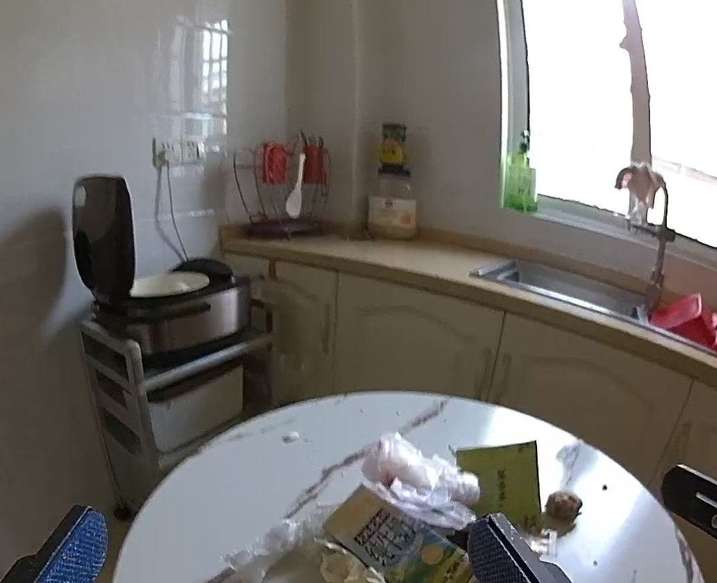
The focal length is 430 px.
How far does the surface at column 196, row 521 lie from the point of view of this shot in m?
Approx. 0.37 metres.

How far is the surface at column 329, row 20 from where the picture was taken in m?
Approx. 1.58 metres.

The surface at column 453, row 144 farther than the surface at column 428, row 317 by in m?
Approx. 0.48 metres.

The surface at column 187, row 374 is how far from the camera in m?
Approx. 1.10 metres.

Is distance camera to the surface at column 636, row 256 smaller than 0.73 metres? Return a boolean.
False

Compute the depth of the surface at column 425, row 247 in camera coordinates. [m]
Approx. 1.52 metres.

For the log: distance between the surface at column 428, row 317 and the surface at column 329, row 20 in m?
Approx. 1.25 metres.

